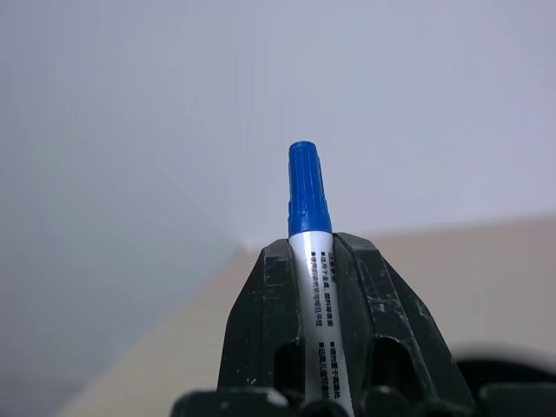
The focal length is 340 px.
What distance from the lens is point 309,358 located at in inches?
3.04

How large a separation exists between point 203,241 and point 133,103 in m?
0.361

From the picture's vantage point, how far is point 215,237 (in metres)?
0.844

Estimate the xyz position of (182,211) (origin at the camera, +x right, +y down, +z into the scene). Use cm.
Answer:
(-23.3, 0.3, 84.4)

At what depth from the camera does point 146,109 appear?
0.782 m

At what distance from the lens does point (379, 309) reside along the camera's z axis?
0.207ft

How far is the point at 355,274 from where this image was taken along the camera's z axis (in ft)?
0.239

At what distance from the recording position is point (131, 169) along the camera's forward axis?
0.825 metres

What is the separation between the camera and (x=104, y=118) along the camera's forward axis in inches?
31.53

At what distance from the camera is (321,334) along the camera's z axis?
80 mm

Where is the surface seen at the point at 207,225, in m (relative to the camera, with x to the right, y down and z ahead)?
(-0.172, 0.037, 0.839)

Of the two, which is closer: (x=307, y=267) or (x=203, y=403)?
(x=203, y=403)

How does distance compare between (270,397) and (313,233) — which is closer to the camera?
(270,397)

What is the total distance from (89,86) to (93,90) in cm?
1.5

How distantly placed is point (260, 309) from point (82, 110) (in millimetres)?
912

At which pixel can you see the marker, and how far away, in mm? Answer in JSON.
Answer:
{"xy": [310, 261], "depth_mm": 89}

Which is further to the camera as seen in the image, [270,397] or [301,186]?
[301,186]
